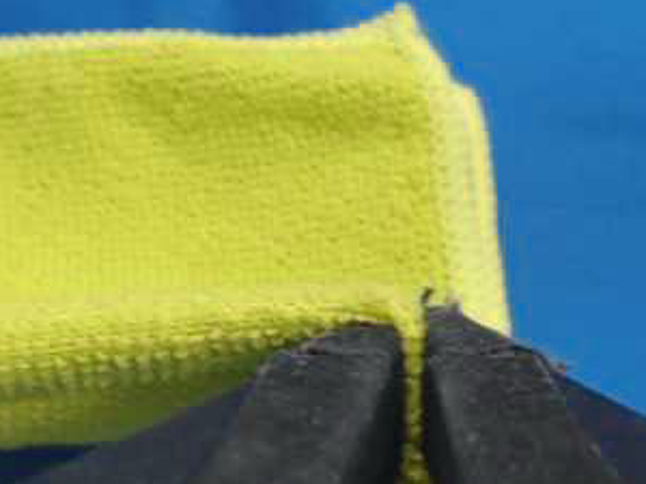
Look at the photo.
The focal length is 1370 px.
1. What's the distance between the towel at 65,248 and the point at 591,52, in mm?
About 82 millimetres
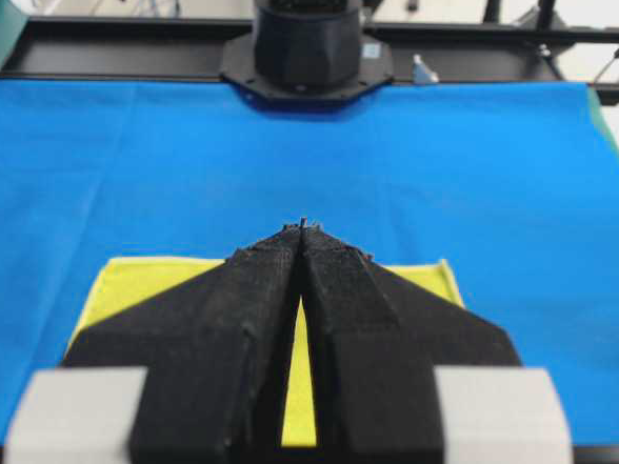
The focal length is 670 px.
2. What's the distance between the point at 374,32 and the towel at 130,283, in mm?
About 495 millimetres
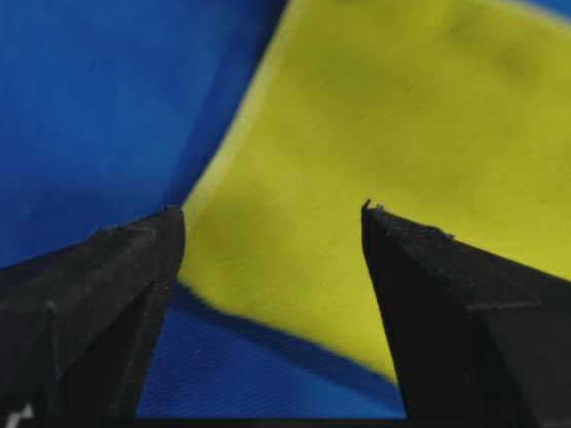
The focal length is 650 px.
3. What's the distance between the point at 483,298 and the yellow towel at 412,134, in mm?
About 125 millimetres
